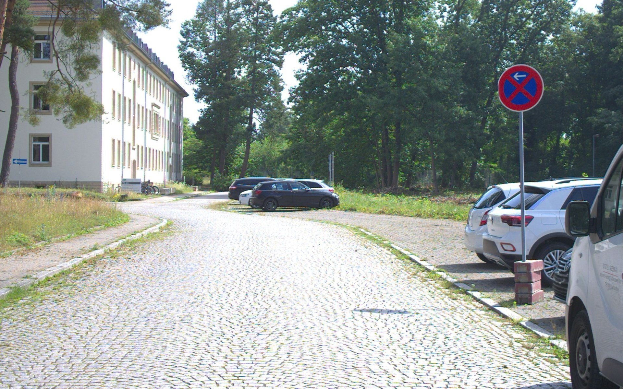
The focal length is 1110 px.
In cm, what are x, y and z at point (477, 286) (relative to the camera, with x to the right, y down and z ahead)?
(249, 141, 1648)

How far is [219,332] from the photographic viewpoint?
1089 cm

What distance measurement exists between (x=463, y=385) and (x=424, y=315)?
4.47 meters

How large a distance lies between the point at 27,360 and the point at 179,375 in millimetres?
1542

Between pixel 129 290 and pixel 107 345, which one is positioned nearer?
pixel 107 345

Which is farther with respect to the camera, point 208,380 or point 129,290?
point 129,290

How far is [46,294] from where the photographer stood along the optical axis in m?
14.9

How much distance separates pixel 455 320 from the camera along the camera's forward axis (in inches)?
495

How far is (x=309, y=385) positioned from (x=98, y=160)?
6967 cm

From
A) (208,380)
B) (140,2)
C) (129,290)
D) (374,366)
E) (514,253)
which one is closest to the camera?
(208,380)

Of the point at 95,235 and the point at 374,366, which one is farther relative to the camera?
the point at 95,235

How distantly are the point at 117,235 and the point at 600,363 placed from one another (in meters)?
20.5

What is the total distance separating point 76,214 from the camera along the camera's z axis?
28.7 metres

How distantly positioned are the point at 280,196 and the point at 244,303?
39.2 metres

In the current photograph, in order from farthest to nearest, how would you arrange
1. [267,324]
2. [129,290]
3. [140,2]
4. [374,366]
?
[140,2] → [129,290] → [267,324] → [374,366]

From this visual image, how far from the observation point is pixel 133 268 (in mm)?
18364

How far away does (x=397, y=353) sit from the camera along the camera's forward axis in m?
9.87

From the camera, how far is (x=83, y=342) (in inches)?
407

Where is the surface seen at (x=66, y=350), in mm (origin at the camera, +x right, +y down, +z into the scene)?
(-2141, 1406, 9807)

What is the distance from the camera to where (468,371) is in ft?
29.9

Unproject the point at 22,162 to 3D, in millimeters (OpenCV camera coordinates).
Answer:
(-19655, -1891, 76083)

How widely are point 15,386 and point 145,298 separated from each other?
19.1ft

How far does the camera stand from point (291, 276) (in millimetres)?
17180
